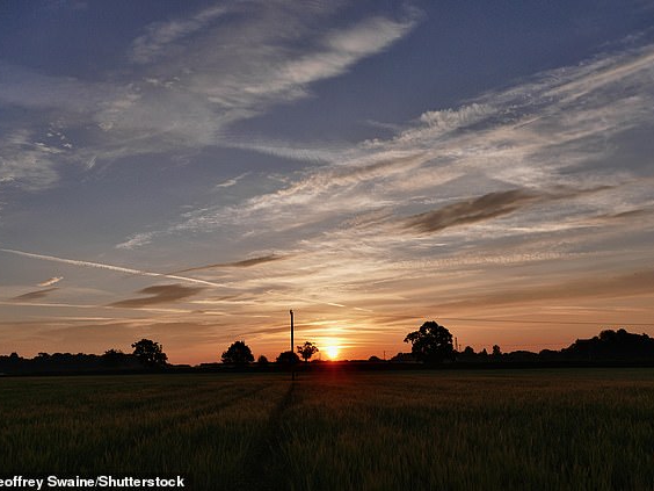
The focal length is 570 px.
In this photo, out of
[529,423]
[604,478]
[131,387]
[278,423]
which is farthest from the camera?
[131,387]

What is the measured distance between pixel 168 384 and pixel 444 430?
42.8 meters

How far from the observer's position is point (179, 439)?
10.0m

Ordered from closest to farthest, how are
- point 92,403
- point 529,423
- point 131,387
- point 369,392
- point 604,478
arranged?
point 604,478, point 529,423, point 92,403, point 369,392, point 131,387

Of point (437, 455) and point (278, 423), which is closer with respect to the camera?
point (437, 455)

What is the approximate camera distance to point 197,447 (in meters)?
9.10

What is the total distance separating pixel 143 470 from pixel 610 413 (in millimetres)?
11586

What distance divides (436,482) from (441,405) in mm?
12001

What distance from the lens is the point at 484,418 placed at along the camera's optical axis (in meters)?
13.7

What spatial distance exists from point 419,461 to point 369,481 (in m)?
1.42

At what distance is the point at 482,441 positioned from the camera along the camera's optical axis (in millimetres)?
8828

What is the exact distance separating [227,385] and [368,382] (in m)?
12.3

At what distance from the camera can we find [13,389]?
44.9m

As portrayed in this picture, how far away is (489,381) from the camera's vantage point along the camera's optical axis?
43841mm

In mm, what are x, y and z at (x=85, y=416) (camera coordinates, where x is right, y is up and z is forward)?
(-6733, -4760, 15964)

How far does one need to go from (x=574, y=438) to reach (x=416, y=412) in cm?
632

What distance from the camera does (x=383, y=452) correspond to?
793 centimetres

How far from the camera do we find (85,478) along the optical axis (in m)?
6.75

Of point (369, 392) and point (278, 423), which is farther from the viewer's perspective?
point (369, 392)

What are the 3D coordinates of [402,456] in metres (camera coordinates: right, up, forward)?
(1.00, -2.77, 7.47)

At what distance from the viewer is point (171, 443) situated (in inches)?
368

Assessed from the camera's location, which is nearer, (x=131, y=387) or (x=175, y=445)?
(x=175, y=445)

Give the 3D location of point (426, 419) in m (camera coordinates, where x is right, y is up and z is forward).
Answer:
(2.32, -4.07, 13.28)
